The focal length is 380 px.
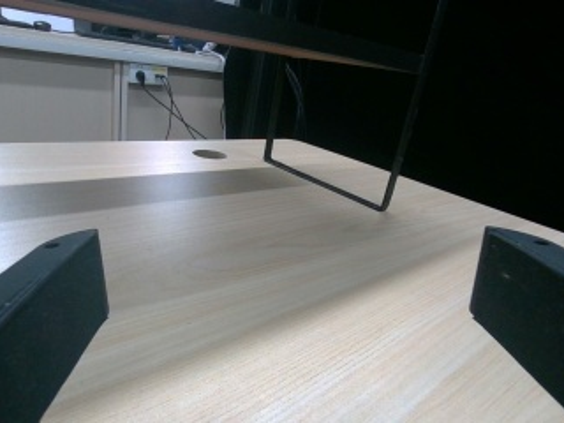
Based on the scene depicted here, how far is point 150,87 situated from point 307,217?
156.7 centimetres

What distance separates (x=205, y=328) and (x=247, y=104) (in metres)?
1.772

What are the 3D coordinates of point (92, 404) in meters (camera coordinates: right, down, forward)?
(-0.075, 0.077, 0.146)

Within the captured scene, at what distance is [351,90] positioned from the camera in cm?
142.1

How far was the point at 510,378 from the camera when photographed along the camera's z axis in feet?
0.722

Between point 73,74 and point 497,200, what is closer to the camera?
point 497,200

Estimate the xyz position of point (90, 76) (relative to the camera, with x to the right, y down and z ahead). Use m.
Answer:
(-0.793, -0.559, 1.532)

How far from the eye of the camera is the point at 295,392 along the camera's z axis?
0.176 meters

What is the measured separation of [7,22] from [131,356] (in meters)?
1.818

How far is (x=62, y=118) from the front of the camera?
4.981 ft

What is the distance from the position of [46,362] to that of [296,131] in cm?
160.6

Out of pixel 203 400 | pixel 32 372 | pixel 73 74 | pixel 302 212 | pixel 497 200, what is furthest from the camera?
pixel 73 74

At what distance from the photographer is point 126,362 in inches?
6.71

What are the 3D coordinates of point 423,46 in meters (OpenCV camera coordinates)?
(0.440, -0.514, 1.220)

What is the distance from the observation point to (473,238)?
1.436ft

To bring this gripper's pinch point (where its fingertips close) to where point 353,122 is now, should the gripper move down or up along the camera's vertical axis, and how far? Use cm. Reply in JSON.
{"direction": "up", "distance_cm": 33.6}

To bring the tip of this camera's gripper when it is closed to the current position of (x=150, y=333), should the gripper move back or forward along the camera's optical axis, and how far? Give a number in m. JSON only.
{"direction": "forward", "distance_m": 0.078}

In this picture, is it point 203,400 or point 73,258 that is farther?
point 203,400

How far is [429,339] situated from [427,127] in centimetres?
111.3

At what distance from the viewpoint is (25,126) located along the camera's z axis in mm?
1440

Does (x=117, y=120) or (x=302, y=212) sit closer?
(x=302, y=212)

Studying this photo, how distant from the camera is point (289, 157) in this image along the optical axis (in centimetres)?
65.8

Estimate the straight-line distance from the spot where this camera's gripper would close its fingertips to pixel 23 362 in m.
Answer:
0.072

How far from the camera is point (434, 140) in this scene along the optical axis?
1.223m

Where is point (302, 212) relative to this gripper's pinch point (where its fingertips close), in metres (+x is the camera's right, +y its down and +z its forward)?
(0.019, -0.007, 0.295)

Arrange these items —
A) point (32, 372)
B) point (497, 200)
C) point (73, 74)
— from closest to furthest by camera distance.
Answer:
point (32, 372), point (497, 200), point (73, 74)

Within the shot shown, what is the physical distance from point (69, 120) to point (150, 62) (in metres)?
0.431
